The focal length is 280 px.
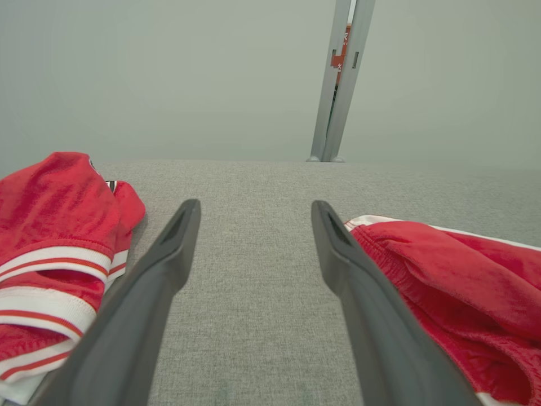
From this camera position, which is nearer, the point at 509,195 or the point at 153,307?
the point at 153,307

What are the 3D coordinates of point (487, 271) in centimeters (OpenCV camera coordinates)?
(13.6, 4.3, 18.3)

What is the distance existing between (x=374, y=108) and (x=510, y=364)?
618mm

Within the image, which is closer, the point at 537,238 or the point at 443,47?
the point at 537,238

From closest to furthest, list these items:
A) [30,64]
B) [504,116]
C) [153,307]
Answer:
[153,307], [30,64], [504,116]

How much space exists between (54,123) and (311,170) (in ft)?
2.112

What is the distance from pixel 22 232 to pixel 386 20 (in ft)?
2.322

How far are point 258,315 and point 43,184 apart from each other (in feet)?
0.589

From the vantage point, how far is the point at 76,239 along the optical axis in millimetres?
180

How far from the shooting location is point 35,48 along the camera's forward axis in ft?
1.727

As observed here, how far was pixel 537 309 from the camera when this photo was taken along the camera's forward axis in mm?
167

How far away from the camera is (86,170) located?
0.639 feet

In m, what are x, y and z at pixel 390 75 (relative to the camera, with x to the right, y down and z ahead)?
(0.274, -0.293, 0.645)

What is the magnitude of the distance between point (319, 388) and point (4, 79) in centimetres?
83.9

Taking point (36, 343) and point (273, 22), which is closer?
point (36, 343)

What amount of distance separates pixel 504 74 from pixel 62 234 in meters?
0.913

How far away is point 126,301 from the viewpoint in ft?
0.207

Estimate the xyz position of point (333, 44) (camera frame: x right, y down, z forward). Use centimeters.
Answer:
(13.6, -34.4, 59.5)

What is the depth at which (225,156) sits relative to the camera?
2.352 ft

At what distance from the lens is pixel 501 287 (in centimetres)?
17.8

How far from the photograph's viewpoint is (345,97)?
2.178ft

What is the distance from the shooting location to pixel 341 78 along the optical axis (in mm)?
640

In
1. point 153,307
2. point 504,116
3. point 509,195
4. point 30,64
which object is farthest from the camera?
point 504,116
